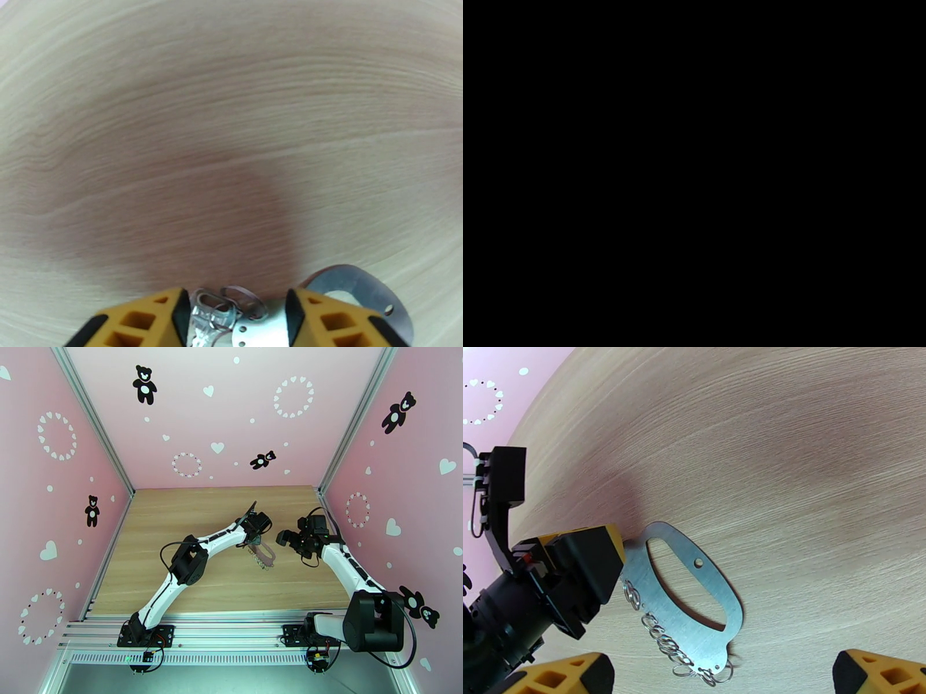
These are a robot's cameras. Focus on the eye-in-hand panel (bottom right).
Only counting the approach direction, the flat silvery oval plate near (709,572) is forward of the fingertip plane by 0.115 m.
The lateral move that lines the hand up with the flat silvery oval plate near (709,572) is 0.011 m to the left.
